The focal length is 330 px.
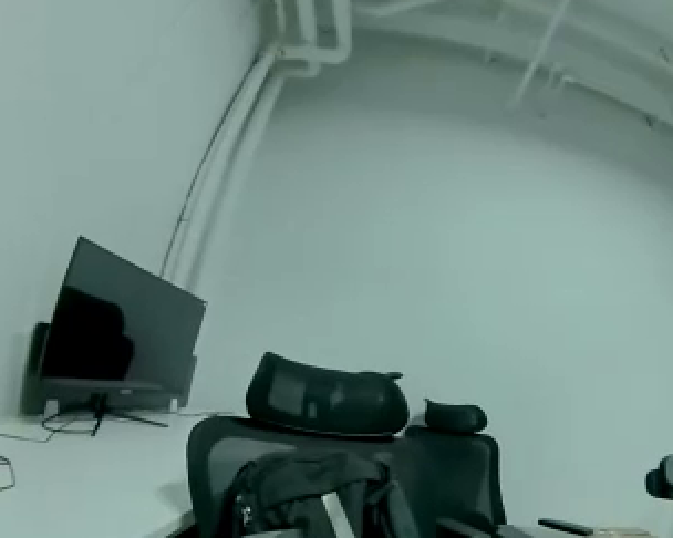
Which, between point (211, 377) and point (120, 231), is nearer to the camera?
point (120, 231)

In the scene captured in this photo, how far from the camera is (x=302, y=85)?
233.3 cm

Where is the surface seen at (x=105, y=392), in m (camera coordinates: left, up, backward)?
(0.715, -0.325, -0.901)

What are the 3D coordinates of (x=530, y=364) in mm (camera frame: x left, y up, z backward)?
(-1062, -482, -1592)

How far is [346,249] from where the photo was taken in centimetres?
188.6

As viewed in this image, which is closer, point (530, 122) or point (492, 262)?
point (492, 262)

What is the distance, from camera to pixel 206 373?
1673 mm

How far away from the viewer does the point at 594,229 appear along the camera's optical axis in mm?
1856

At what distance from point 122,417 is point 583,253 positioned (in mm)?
2487

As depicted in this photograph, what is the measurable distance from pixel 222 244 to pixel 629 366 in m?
2.482

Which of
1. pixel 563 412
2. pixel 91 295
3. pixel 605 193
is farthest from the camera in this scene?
pixel 605 193

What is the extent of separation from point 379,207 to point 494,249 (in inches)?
27.86

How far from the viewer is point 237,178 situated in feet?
6.241

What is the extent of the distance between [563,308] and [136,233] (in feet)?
7.068

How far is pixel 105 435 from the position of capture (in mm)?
796

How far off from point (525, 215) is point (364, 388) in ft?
5.673

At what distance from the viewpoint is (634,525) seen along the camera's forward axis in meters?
1.120

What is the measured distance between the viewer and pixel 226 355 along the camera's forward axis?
170.3 centimetres

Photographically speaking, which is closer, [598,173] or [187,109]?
[187,109]

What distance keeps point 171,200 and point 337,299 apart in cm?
91.6

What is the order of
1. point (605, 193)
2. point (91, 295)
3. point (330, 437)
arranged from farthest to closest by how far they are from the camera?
point (605, 193) → point (91, 295) → point (330, 437)

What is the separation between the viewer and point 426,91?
231.9 cm

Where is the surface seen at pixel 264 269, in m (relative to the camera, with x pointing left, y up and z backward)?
(0.384, 0.006, -1.851)
